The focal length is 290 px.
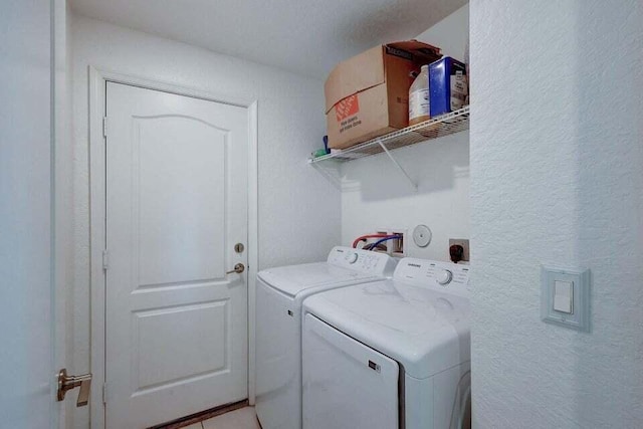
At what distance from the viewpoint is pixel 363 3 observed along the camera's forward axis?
1527 mm

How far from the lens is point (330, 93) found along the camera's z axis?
5.87 feet

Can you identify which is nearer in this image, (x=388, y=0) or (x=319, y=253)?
(x=388, y=0)

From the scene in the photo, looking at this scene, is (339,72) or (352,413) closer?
(352,413)

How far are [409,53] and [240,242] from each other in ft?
5.08

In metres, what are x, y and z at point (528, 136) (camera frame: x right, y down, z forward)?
(0.45, -0.17, 0.64)

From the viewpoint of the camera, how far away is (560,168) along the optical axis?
599mm

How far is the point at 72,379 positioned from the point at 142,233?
127 cm

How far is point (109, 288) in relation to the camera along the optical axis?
5.60 feet

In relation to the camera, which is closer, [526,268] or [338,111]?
[526,268]

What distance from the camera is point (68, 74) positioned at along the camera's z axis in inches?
59.1

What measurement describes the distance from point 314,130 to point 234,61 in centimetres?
75

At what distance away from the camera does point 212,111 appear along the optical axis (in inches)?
78.0

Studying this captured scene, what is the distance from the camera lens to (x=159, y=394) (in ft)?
5.96

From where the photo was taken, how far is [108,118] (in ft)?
5.57

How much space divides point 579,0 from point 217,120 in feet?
6.16

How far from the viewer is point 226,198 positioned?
203cm

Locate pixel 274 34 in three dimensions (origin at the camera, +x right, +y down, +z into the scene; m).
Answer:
(-0.28, -1.09, 1.79)

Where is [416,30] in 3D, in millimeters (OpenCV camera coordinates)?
(568, -1101, 1766)

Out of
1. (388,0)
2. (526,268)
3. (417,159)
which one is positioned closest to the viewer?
(526,268)

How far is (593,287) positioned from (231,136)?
1996 mm

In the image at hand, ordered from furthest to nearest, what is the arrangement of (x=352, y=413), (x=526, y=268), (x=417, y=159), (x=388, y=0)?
(x=417, y=159)
(x=388, y=0)
(x=352, y=413)
(x=526, y=268)

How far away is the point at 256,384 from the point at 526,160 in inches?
76.2
